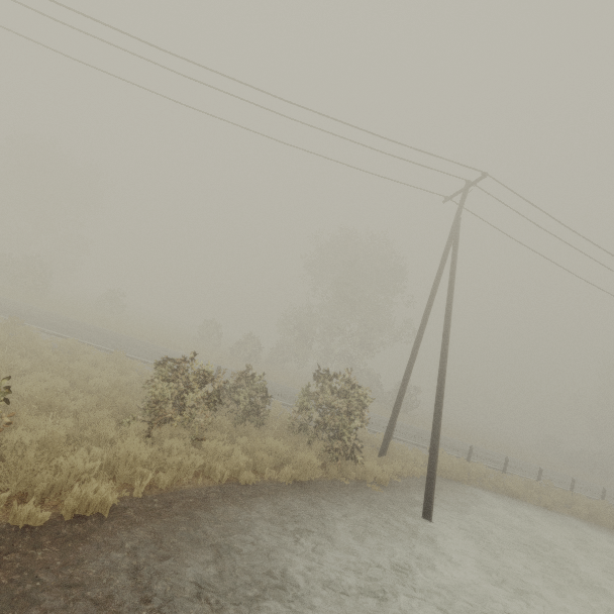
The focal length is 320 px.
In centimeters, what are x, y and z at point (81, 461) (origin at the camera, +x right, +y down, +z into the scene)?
(-373, 255, 530)

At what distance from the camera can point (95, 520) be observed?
15.9 ft

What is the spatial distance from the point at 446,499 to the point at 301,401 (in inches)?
259

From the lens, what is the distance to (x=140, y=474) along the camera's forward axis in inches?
243

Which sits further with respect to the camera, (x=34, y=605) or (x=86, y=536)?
(x=86, y=536)

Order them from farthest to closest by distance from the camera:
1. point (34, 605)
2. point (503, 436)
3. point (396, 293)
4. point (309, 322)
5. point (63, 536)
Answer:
point (503, 436)
point (309, 322)
point (396, 293)
point (63, 536)
point (34, 605)

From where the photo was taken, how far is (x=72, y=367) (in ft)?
33.4

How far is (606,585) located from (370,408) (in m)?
19.7

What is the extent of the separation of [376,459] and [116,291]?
113ft

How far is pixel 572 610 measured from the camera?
292 inches

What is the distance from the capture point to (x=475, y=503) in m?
12.7

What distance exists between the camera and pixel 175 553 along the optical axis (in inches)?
189

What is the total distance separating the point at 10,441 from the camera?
5.26 metres

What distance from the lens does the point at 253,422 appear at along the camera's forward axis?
36.8 ft

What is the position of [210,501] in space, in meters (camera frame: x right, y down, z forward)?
(-1.93, 3.89, 6.46)

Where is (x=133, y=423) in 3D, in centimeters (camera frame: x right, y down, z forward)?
(-403, 272, 748)

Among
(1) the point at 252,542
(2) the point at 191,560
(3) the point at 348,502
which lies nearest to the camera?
(2) the point at 191,560

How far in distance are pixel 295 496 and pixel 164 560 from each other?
393 centimetres

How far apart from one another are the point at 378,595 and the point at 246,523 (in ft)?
8.43

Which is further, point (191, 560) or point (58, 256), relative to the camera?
point (58, 256)

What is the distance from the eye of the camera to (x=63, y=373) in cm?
932

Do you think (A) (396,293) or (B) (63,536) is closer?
(B) (63,536)
